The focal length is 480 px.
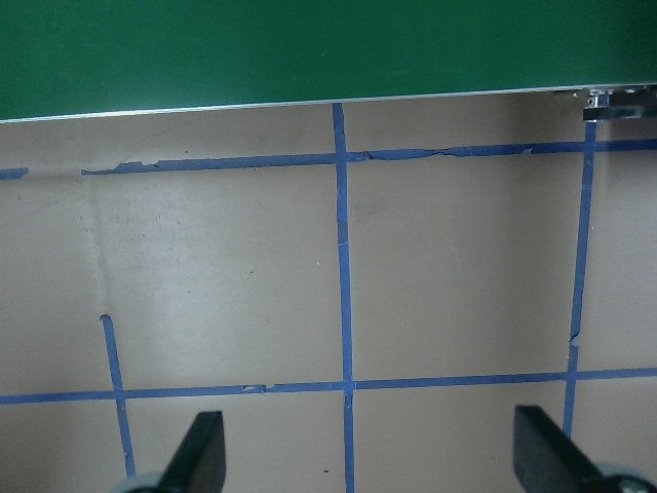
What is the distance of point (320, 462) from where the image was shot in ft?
1.739

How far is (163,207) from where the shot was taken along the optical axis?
1.529 feet

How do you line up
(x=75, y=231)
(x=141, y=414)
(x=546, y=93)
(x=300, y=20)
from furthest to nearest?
1. (x=141, y=414)
2. (x=75, y=231)
3. (x=546, y=93)
4. (x=300, y=20)

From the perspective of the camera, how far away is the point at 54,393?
51.0cm

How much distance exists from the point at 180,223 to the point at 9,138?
177mm

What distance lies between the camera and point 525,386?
510 millimetres

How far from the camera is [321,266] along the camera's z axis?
1.573ft

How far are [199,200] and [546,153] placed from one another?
336 mm

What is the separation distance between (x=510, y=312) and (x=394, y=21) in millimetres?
304

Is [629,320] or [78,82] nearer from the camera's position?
[78,82]

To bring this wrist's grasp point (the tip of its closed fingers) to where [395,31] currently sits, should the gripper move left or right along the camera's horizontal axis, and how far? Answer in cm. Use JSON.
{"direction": "right", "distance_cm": 3.8}

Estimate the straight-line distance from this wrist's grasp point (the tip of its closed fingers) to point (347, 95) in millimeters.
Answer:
276

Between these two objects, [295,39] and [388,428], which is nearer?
[295,39]

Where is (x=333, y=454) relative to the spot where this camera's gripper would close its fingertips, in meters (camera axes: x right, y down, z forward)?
(-0.009, 0.172, 0.368)

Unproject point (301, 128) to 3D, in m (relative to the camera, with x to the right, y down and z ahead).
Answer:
(-0.028, -0.111, 0.449)

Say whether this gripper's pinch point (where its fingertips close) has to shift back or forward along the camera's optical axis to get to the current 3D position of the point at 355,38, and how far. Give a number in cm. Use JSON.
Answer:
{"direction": "forward", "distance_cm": 20.5}

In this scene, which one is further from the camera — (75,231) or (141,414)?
(141,414)

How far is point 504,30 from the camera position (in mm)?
363

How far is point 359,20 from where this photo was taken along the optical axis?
36.2 centimetres

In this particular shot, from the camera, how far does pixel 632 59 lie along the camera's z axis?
369 mm

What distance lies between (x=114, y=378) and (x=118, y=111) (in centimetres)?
28.6

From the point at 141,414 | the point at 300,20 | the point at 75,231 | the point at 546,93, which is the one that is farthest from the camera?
the point at 141,414

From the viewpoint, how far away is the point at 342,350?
500 millimetres

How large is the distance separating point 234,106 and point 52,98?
144 mm

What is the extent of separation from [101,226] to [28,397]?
0.212m

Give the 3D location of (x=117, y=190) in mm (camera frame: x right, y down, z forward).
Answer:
(-206, -54, 462)

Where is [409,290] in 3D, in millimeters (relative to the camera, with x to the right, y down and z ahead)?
(80, 44, 485)
